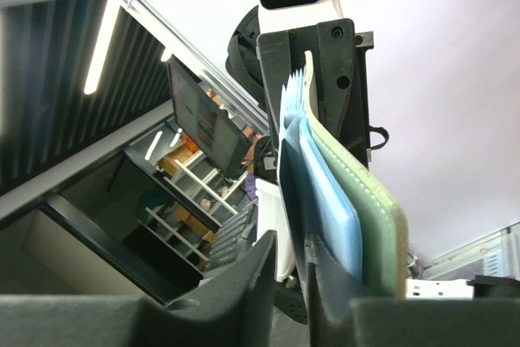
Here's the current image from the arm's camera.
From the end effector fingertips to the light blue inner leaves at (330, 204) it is 4 cm.
